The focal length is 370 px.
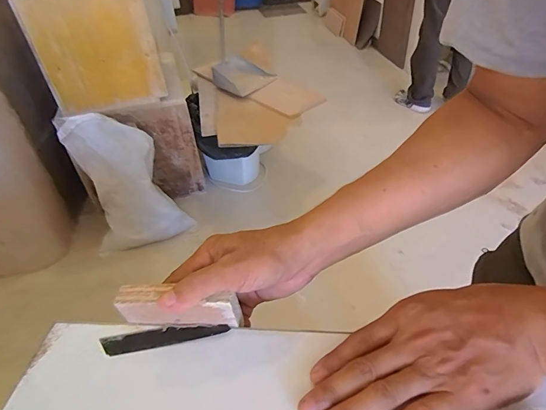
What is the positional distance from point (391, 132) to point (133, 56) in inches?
64.91

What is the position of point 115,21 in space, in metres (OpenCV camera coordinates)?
(-0.544, -0.633, 1.264)

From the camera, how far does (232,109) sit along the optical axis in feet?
4.88

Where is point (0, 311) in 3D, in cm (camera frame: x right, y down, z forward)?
(-90.5, 35.4, 122.0)

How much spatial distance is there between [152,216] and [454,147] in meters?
1.31

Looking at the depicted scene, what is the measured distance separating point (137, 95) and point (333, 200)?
4.287 ft

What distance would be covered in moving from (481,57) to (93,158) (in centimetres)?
123.1

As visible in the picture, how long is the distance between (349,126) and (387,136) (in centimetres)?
25.1

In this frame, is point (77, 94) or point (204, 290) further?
point (77, 94)

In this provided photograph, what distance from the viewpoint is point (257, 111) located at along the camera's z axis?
1.45 metres

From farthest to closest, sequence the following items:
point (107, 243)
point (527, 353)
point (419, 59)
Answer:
point (419, 59) > point (107, 243) > point (527, 353)

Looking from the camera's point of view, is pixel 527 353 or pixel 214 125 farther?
pixel 214 125

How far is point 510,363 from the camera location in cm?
23.0

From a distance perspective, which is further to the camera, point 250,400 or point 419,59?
point 419,59

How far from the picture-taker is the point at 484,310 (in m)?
0.24

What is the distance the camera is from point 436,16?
5.686ft

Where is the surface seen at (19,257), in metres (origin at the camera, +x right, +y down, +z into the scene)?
(-0.958, 0.196, 1.383)

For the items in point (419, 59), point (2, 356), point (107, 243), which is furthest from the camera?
point (419, 59)

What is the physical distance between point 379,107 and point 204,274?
2.41 metres

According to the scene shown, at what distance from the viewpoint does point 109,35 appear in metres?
1.27

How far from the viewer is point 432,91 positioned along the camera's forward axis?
6.798 feet

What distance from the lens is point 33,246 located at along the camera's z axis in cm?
141.2

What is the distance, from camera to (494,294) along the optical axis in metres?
0.25
